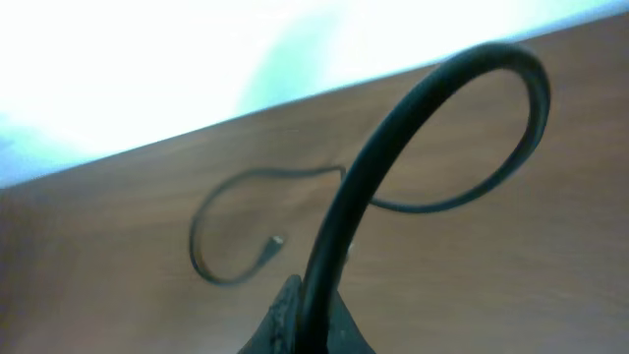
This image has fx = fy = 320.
In this image, the depth of the surface at (625,174) is roughly 270 mm.
Looking through the camera, the surface at (54,275) is about 607 mm away.
The distance of the surface at (625,174) from the surface at (472,165) is about 118 mm.
The straight-line distance between the surface at (590,17) and the surface at (54,275) is 896 mm.
Judging by eye, the surface at (283,187) is 426 mm from the camera.
In this image, the depth of the surface at (472,165) is roughly 327 mm.
